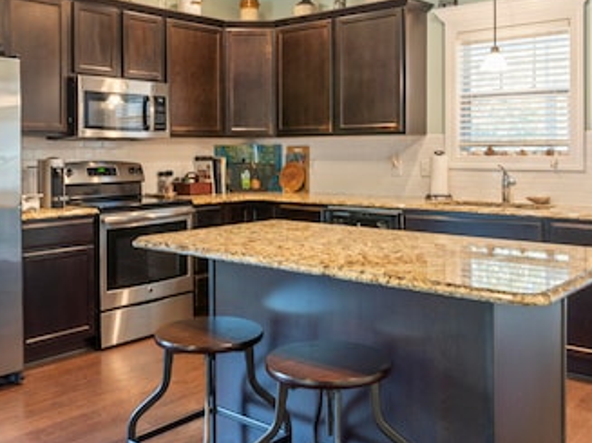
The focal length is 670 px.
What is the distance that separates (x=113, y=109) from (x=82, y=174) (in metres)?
0.51

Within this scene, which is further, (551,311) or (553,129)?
(553,129)

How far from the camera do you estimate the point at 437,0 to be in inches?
193

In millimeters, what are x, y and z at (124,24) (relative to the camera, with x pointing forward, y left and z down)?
(4782, 1264, -1451)

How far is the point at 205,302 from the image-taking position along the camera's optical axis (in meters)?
5.24

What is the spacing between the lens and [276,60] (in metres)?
5.57

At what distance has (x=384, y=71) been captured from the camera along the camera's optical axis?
16.2ft

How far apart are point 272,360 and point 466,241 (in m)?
1.06

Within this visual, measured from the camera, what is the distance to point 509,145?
469 cm

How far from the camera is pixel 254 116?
5623mm

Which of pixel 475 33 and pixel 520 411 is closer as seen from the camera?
pixel 520 411

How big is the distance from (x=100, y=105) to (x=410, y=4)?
235 cm

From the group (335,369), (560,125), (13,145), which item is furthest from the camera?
(560,125)

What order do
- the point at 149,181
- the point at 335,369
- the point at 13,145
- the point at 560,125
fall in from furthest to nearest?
the point at 149,181
the point at 560,125
the point at 13,145
the point at 335,369

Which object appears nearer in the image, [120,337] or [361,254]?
[361,254]

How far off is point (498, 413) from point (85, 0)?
3848 mm

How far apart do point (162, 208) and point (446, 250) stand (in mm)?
2735

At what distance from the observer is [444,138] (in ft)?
16.3

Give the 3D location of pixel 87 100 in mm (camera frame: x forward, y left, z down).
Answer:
(4539, 1437, -840)

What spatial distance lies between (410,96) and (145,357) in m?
2.59

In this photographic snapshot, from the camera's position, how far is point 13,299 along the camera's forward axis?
378 cm

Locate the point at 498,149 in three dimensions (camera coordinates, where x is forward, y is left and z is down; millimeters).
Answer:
(4728, -1437, -520)

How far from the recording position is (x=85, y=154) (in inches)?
195
